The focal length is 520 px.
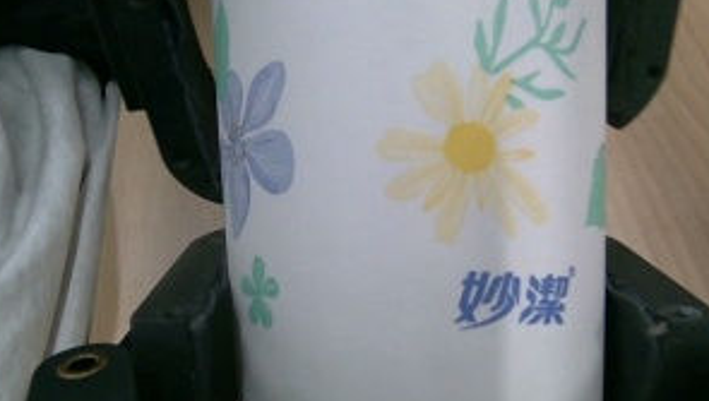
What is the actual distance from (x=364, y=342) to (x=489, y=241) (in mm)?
20

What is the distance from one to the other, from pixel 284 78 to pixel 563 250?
4.1 centimetres

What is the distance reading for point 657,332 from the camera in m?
0.064

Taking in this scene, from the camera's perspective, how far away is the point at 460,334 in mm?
63

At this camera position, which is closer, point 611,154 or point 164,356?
point 164,356

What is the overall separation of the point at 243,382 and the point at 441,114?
4.7 cm

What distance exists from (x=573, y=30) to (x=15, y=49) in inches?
11.09

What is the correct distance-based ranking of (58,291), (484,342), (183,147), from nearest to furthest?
(484,342)
(183,147)
(58,291)

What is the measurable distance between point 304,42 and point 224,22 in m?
0.017

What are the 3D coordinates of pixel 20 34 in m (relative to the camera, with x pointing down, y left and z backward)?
(-0.081, 0.165, -0.261)

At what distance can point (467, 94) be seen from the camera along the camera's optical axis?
2.55 inches

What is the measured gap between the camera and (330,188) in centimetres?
6.4

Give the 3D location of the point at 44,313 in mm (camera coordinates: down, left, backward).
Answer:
(37, 102, -168)

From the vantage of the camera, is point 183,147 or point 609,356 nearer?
point 609,356

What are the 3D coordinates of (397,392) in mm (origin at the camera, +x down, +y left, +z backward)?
(24, -5, -63)

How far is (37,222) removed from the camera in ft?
0.617

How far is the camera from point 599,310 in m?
0.071

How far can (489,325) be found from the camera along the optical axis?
0.206ft

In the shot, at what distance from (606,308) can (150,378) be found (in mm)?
64

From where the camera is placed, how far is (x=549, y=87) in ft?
0.222

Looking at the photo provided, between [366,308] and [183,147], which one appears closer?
[366,308]

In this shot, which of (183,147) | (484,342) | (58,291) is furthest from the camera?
(58,291)

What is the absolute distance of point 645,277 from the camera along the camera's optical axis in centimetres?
7.4
